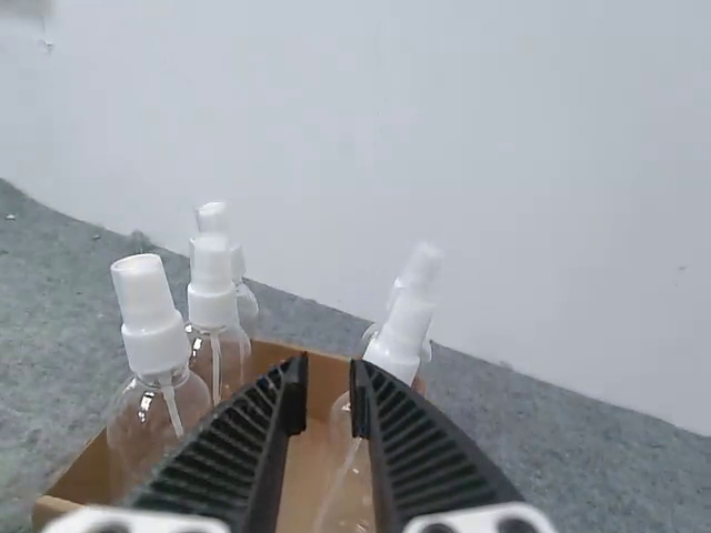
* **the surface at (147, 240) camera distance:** 538 millimetres
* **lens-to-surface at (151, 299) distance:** 187 millimetres
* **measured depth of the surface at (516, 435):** 360 millimetres
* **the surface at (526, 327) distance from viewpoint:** 437 millimetres
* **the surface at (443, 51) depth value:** 392 millimetres
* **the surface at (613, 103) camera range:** 365 millimetres
